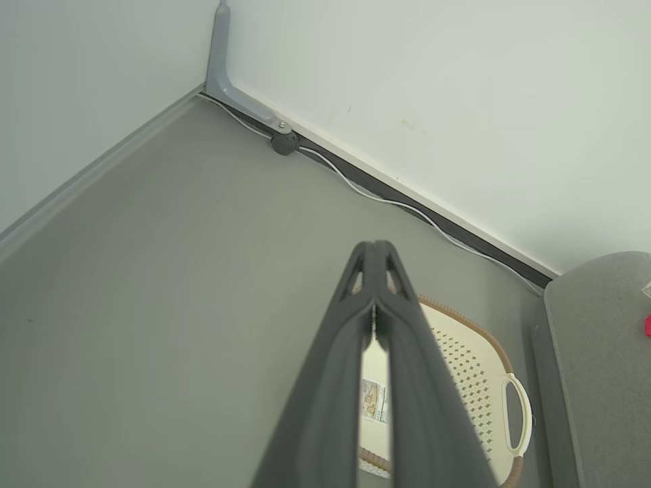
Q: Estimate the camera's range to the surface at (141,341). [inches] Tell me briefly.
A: Around 17 inches.
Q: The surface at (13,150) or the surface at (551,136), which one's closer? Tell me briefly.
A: Should be the surface at (13,150).
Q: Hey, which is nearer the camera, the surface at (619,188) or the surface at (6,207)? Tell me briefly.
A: It looks like the surface at (6,207) is nearer.
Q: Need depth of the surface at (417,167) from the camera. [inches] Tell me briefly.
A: Maybe 28 inches.
